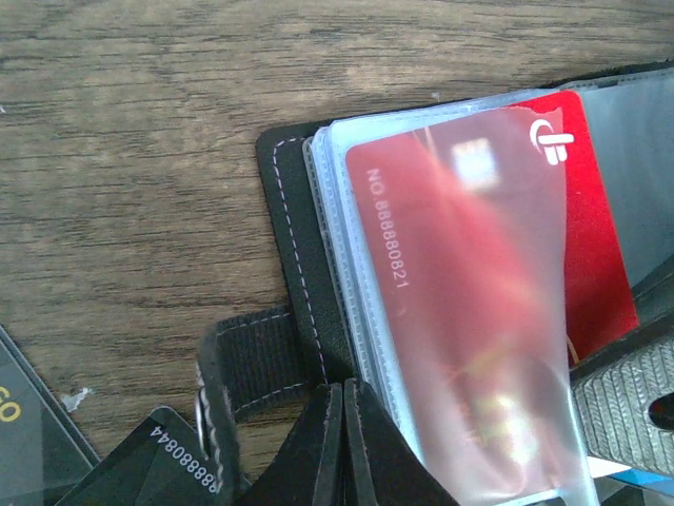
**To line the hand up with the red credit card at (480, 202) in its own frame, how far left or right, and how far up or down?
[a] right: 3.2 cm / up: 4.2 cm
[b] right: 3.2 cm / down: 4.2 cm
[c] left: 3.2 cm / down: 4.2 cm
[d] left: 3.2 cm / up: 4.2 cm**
[a] right: 3.2 cm / up: 4.2 cm

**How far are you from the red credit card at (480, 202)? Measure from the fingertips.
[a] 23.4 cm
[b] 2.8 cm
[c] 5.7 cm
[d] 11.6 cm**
[c] 5.7 cm

